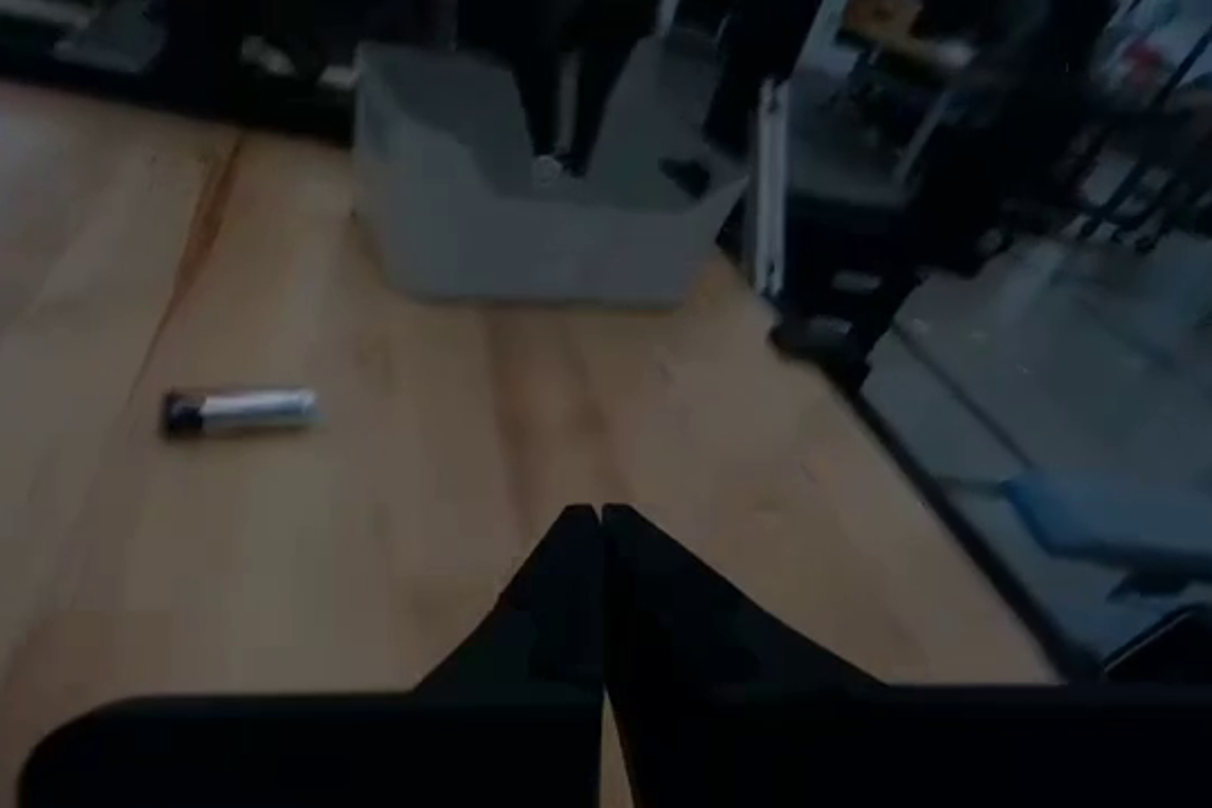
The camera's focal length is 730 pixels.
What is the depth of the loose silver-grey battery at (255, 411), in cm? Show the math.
Real size ≈ 4.9 cm
Endpoints: (160, 415), (314, 410)
Size in pixels = √((314 − 160)² + (415 − 410)²) = 154 px
Distance = focal length × real size ÷ size in pixels = 730 × 4.9 ÷ 154 = 23.2 cm
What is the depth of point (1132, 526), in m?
0.606
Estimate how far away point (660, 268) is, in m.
0.390
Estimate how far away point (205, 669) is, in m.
0.184
